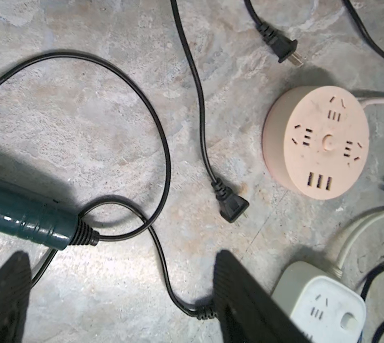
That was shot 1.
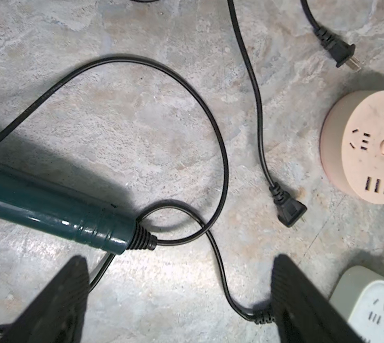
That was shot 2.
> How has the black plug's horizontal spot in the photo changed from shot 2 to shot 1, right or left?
Left
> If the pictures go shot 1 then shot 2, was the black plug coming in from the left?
Yes
